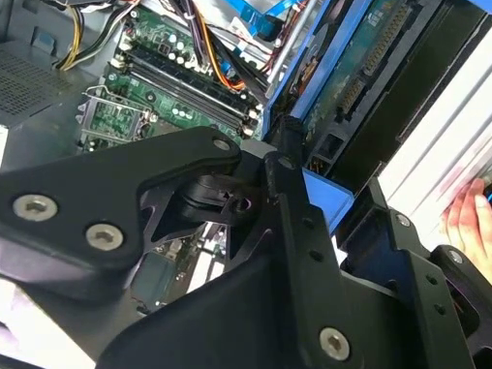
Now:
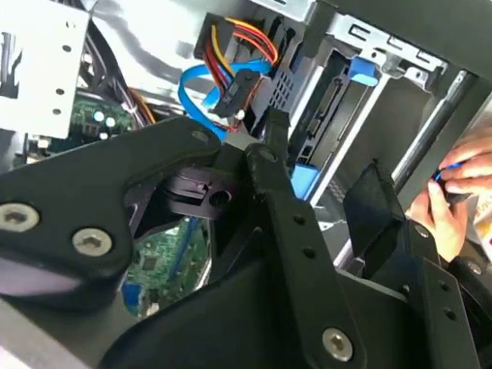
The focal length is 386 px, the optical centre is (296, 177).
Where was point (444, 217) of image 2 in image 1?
out of view
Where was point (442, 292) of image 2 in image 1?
on the gripper
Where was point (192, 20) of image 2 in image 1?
out of view
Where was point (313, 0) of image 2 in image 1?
out of view
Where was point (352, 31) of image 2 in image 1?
out of view
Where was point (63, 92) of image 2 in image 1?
out of view
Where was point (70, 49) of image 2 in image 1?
out of view
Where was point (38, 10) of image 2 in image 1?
out of view
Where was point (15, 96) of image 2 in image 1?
out of view
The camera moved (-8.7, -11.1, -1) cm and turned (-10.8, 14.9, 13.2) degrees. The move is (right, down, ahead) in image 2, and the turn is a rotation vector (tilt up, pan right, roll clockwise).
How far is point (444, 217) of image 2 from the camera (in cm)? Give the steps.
In image 1: out of view, so can't triangulate
Depth by eye ≈ 50.0 cm
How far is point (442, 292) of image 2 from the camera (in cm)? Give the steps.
In image 1: it moves with the camera, so can't triangulate
Depth by eye ≈ 8.9 cm
